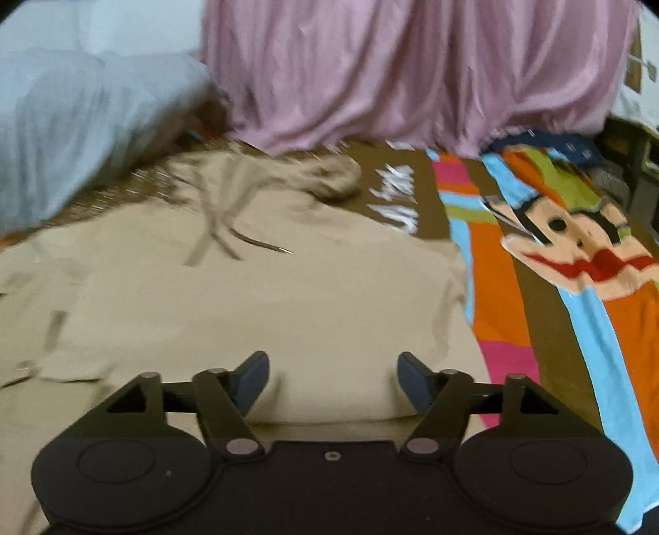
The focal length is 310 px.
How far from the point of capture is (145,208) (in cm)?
42.0

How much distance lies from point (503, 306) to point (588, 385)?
0.128 meters

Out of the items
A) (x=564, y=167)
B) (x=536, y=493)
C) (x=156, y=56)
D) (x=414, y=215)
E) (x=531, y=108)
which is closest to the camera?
(x=536, y=493)

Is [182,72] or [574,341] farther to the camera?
[182,72]

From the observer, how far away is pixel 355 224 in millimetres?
384

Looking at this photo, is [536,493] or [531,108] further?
[531,108]

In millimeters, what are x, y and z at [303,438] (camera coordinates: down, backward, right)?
(94, -172, -18)

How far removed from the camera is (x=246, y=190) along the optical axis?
412 mm

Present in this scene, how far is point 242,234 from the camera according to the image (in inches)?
14.16

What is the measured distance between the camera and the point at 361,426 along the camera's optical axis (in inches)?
7.03

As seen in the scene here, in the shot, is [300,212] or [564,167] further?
[564,167]

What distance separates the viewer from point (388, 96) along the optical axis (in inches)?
33.71

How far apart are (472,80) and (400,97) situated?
284 millimetres

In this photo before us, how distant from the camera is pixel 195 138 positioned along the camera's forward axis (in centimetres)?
94.8

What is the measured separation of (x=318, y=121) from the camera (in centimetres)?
75.5

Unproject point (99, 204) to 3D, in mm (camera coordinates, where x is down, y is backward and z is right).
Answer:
(-168, -490, -487)

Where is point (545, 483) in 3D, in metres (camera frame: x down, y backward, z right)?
(0.037, -0.037, 0.039)

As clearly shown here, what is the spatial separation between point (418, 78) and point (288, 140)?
528 mm

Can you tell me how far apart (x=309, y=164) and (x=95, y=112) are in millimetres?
590

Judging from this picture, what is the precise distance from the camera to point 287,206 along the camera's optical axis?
16.02 inches

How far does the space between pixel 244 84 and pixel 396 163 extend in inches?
28.30

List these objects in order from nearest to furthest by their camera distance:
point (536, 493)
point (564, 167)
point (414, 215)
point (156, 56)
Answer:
point (536, 493), point (414, 215), point (564, 167), point (156, 56)

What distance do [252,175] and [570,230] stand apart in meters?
0.535
